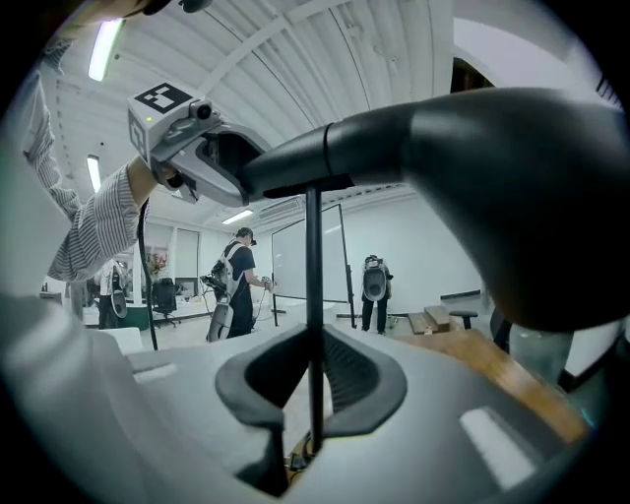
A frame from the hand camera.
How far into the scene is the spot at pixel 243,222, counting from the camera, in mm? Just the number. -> 4374
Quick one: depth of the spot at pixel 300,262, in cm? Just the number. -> 166.8
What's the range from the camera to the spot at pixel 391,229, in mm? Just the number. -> 3093
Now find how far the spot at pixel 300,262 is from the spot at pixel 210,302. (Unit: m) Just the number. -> 3.673
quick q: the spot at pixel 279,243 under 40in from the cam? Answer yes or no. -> no
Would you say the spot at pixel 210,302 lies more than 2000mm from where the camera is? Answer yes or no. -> yes
